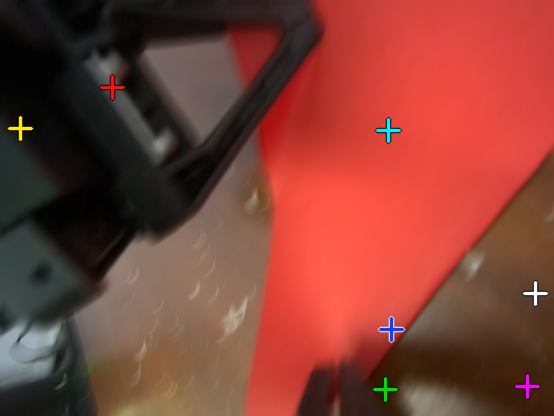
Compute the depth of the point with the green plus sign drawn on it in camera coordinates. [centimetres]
8.8 cm
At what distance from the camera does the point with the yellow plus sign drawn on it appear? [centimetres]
6.6 cm
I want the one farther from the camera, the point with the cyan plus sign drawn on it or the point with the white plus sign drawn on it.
the point with the cyan plus sign drawn on it
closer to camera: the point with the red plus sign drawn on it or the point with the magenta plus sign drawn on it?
the point with the magenta plus sign drawn on it
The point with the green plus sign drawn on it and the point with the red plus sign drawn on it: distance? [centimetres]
11.2 cm
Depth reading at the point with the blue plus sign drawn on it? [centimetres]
8.7 cm
